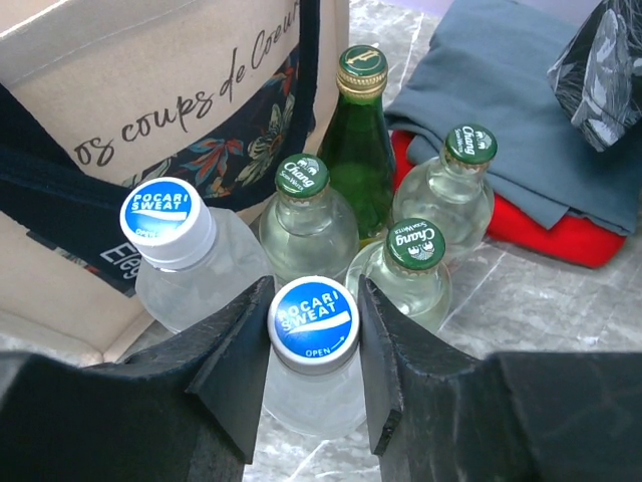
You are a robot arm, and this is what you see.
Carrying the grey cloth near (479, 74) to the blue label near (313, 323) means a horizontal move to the left in the frame.
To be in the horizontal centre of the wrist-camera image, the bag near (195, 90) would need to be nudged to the right.
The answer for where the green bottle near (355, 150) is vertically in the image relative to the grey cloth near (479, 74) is down.
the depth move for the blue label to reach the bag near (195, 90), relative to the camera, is farther
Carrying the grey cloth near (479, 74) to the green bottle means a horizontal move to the left in the frame.
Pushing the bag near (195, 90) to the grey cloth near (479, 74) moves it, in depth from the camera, farther
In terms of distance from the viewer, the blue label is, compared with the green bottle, closer.
